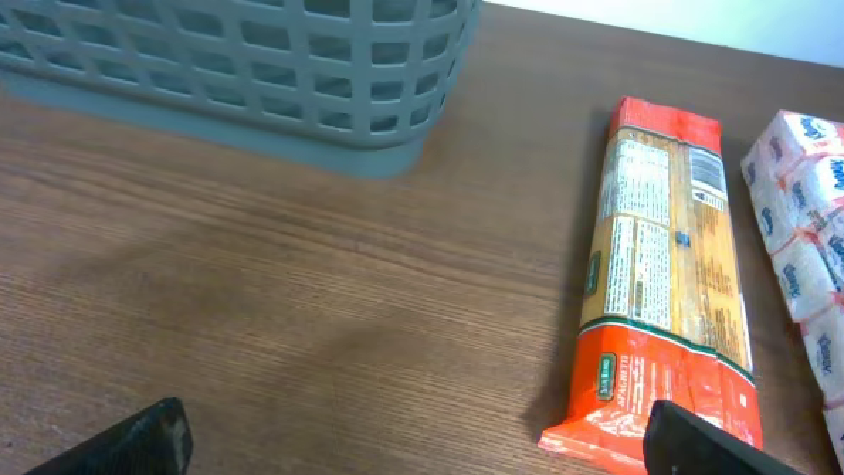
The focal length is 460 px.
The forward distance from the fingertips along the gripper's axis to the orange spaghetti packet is 10.6 centimeters.
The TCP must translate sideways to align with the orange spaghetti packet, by 11.5 centimeters right.
